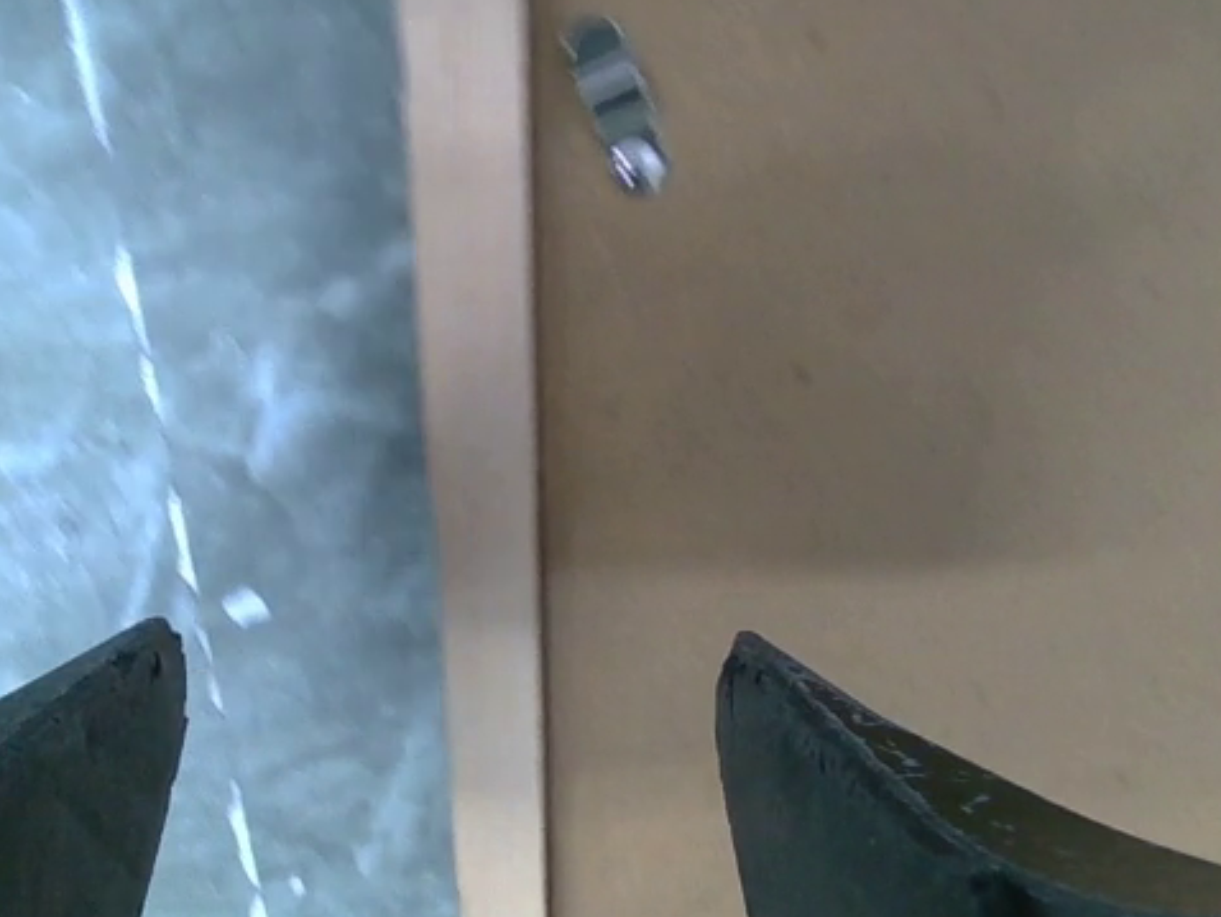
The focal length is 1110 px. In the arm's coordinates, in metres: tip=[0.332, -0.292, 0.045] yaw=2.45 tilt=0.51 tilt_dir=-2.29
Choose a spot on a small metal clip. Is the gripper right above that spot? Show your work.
Small metal clip: pixel (611, 103)
Going straight down, the gripper lands at: (454, 576)
Error right in the image ≈ 0.021 m
Error up in the image ≈ 0.069 m
Image right, in the arm's axes = (cos(yaw), sin(yaw)) = (cos(2.45), sin(2.45)) = (-0.770, 0.638)
Image up, in the arm's axes = (-sin(yaw), cos(yaw)) = (-0.638, -0.770)
Move = error right × image right + error up × image up = 0.021 × (-0.770, 0.638) + 0.069 × (-0.638, -0.770) = (-0.060, -0.040) m
New position = tip + move = (0.332, -0.292) + (-0.060, -0.040) = (0.272, -0.332) m
Distance to move = √((-0.060)² + (-0.040)²) = 0.072 m
Lined up (within 0.02 m)? 0.072 ≥ 0.02, so no
